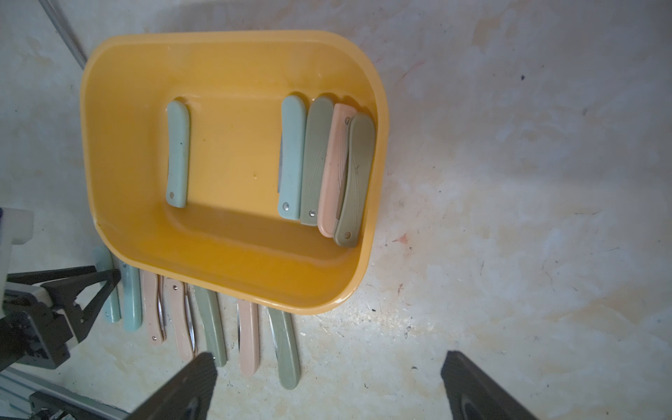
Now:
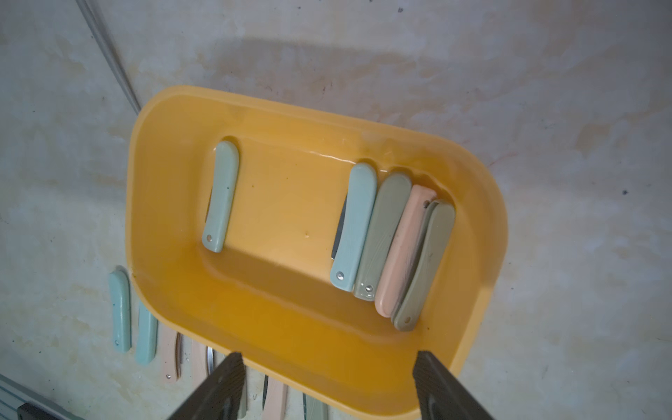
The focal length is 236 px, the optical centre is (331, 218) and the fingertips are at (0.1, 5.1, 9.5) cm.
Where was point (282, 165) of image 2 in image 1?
[227, 114]
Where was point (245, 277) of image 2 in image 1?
[208, 228]
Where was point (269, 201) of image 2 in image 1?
[220, 151]
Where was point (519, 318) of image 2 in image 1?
[451, 219]
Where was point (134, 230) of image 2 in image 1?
[92, 180]
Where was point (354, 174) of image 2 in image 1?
[284, 105]
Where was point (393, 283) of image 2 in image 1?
[329, 202]
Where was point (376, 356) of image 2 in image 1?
[323, 274]
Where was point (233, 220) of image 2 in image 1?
[191, 176]
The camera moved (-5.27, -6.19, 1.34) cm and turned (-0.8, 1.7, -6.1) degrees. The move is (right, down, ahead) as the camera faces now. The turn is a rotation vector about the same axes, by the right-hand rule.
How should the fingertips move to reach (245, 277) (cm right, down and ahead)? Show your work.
Match in image 1: (208, 228)
Lens distortion: small
With the camera's turn undone = (208, 228) rotated by (0.8, -1.7, 6.1) degrees = (199, 211)
Shift in y = 211 - 277 = -66 px
Pixels from centre = 211 - 218 = -7 px
Depth = (focal length * move down - pixels from centre * move ahead) / shift = (236 * (-6.19) - (-7) * 1.34) / (-66) = (-1460.84 - (-9.38)) / (-66) = -1451.46 / (-66) = 22.0 cm
Right of the camera ~ -8.1 cm
Down from the camera ~ 5.1 cm
Offset = (right, down, depth) - fingertips = (-8.1, 5.1, 22.0) - (0.1, 5.1, 9.5) = (-8.2, 0.0, 12.5) cm
Is that point where the fingertips would close? no
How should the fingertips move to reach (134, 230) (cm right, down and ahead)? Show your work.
Match in image 1: (92, 180)
Lens distortion: small
With the camera's turn undone = (92, 180) rotated by (0.8, -1.7, 6.1) degrees = (82, 149)
Shift in y = 149 - 230 = -81 px
Pixels from centre = 149 - 218 = -69 px
Depth = (focal length * move down - pixels from centre * move ahead) / shift = (236 * (-6.19) - (-69) * 1.34) / (-81) = (-1460.84 - (-92.46)) / (-81) = -1368.38 / (-81) = 16.9 cm
Right of the camera = (x - centre x) * depth / focal length = (134 - 331) * 16.9 / 236 = -14.1 cm
Down from the camera = (y - centre y) * depth / focal length = (230 - 218) * 16.9 / 236 = 0.9 cm
Offset = (right, down, depth) - fingertips = (-14.1, 0.9, 16.9) - (0.1, 5.1, 9.5) = (-14.2, -4.2, 7.4) cm
Is that point where the fingertips would close? no
